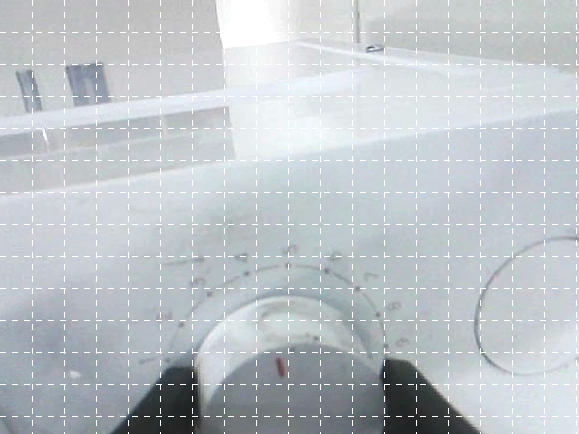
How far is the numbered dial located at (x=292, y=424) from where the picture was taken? 10.7 cm
